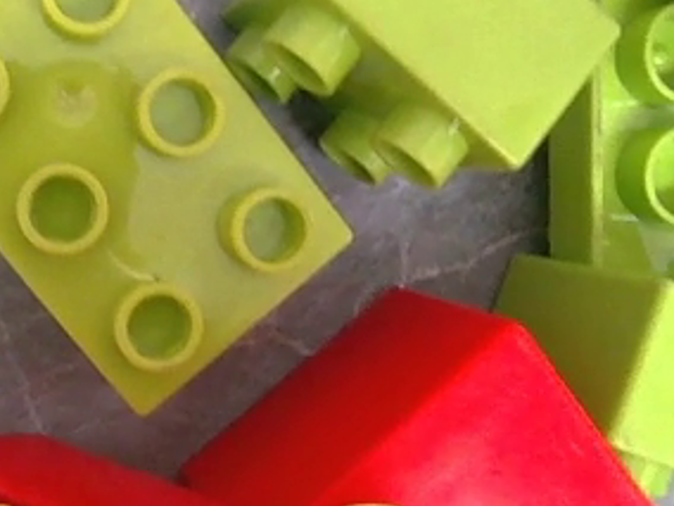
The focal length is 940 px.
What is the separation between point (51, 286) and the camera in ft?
0.314

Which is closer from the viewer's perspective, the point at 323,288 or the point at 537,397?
the point at 537,397

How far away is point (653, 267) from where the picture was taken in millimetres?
132

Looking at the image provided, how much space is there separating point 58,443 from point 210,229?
36 mm

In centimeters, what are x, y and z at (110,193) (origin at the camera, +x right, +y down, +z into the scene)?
(-2.4, -0.6, 9.7)

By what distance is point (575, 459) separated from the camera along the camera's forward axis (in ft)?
0.344

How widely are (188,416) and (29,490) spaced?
3.7 centimetres

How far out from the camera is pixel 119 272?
9.9 cm

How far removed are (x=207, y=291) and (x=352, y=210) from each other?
32 millimetres

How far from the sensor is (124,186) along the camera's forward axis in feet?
0.321

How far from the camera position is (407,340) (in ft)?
0.371

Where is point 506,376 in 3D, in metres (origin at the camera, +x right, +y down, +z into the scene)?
(0.017, 0.013, 0.102)

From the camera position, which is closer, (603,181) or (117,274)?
(117,274)

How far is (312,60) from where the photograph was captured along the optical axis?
0.316 feet

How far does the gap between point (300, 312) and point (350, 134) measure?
0.026 meters

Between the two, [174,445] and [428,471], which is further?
[174,445]

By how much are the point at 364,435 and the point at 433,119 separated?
0.034m

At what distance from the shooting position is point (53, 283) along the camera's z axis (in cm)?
9.6

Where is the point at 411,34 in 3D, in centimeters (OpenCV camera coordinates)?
(0.7, -2.2, 9.5)

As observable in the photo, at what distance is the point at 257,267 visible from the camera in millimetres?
101

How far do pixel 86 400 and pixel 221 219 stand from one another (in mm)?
34
